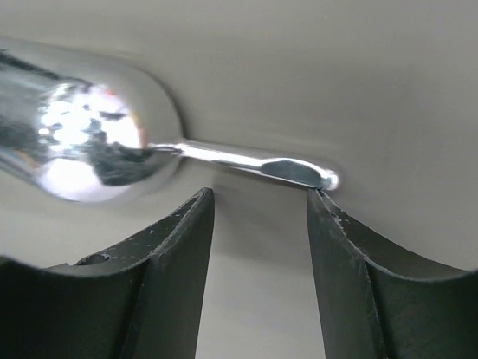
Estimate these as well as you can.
[request] Sideways move to line up with the scoop, please. [m]
[reply] 0.062 metres left
[request] For this image, determine the depth of the scoop. [m]
[reply] around 0.122 metres
